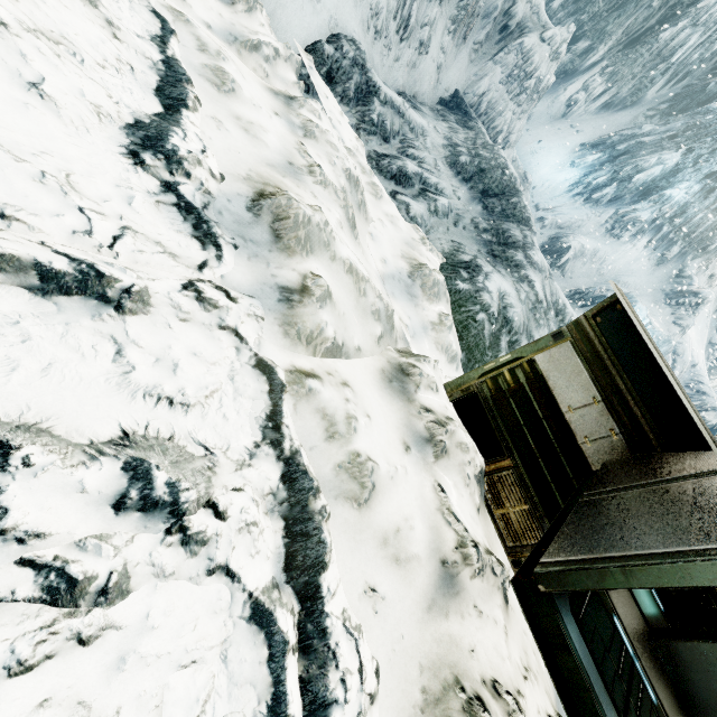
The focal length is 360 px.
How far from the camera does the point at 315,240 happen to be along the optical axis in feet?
18.8

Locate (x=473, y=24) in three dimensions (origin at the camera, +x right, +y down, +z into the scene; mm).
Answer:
(5445, -15858, 17000)

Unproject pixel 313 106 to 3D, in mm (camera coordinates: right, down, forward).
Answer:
(-1105, -6128, 8734)

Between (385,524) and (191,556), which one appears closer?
(191,556)

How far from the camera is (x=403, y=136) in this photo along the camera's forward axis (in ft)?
43.3

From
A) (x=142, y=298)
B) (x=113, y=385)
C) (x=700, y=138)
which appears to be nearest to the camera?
(x=113, y=385)

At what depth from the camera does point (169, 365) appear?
341 cm

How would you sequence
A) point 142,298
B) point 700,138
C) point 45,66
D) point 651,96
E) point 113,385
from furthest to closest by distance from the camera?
point 651,96, point 700,138, point 45,66, point 142,298, point 113,385

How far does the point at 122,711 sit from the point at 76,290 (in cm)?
295

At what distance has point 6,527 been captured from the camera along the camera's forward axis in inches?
80.8

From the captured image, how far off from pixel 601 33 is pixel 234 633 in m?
40.9

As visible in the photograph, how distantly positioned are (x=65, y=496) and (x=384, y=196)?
34.7 feet

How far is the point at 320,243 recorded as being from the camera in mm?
5855

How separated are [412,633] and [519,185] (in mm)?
16423

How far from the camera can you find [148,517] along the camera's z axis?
2623 mm

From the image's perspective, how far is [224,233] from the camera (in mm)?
4785

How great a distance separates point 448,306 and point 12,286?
919cm

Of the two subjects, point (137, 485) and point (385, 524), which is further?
point (385, 524)

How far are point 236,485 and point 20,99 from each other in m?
4.20

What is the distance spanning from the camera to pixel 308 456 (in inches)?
167

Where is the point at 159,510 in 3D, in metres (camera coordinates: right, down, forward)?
(-1.48, 1.13, 2.68)

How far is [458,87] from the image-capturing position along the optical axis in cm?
1814

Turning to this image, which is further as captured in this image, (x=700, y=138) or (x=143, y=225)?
(x=700, y=138)
